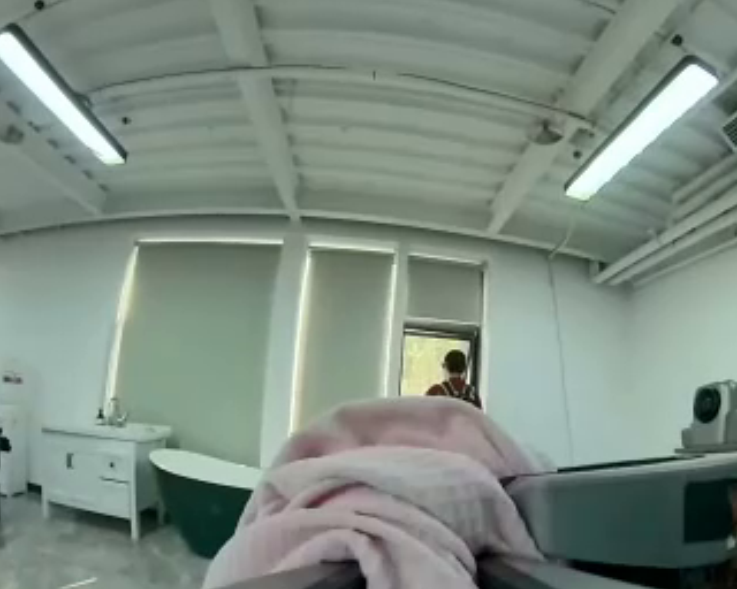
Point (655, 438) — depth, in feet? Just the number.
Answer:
7
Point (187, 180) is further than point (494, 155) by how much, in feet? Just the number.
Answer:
2
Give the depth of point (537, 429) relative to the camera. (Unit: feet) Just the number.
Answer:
9
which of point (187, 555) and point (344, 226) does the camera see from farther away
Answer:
point (344, 226)
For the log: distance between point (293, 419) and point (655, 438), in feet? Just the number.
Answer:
11
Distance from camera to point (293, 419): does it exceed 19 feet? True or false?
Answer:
False.
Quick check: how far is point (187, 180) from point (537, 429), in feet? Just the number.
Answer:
12
